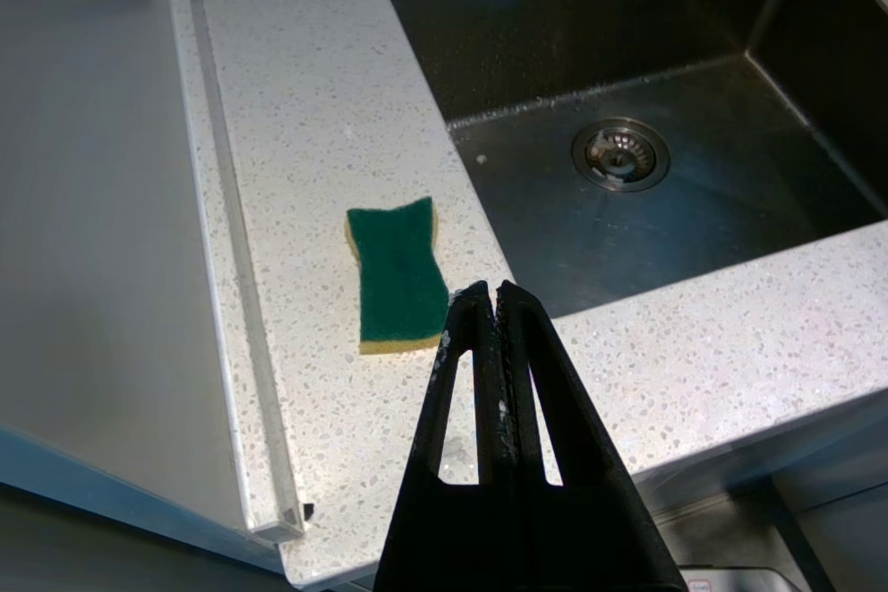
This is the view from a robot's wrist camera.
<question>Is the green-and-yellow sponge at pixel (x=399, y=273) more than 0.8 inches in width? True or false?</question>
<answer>true</answer>
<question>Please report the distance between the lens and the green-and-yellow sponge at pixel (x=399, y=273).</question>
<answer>The depth is 36.1 centimeters.</answer>
